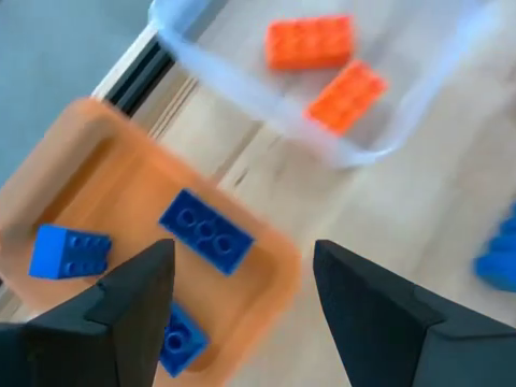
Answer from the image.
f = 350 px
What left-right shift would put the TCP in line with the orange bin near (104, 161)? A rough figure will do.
105 millimetres left, more or less.
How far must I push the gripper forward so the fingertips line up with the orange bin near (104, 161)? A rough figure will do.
183 millimetres in the pointing direction.
